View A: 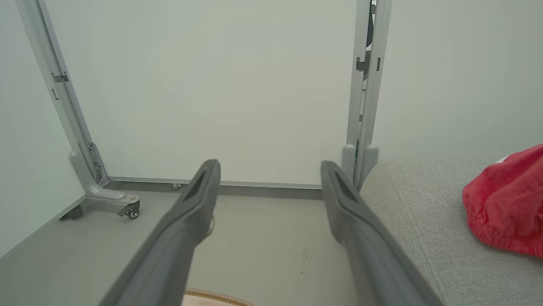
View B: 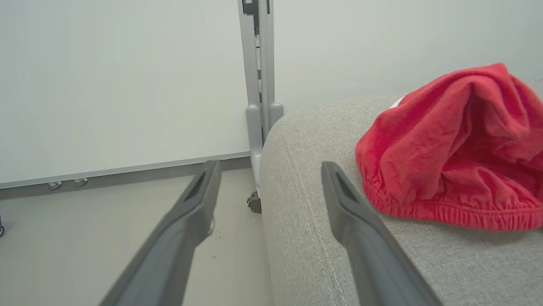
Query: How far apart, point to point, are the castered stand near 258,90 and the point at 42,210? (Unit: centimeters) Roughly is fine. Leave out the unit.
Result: 74
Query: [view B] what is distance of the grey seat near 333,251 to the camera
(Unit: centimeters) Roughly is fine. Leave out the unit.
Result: 23
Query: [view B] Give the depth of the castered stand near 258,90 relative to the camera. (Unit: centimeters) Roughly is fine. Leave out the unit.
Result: 69
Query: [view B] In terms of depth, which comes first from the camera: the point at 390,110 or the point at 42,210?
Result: point at 390,110
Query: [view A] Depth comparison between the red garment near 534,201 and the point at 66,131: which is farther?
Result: point at 66,131
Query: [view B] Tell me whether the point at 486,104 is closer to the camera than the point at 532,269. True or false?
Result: True
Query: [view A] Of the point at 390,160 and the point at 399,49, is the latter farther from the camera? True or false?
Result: True
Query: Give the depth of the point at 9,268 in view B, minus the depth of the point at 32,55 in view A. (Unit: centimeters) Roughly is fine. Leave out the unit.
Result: -11
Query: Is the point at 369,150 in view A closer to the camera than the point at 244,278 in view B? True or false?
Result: False
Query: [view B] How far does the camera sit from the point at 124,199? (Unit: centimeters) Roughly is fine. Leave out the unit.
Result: 74
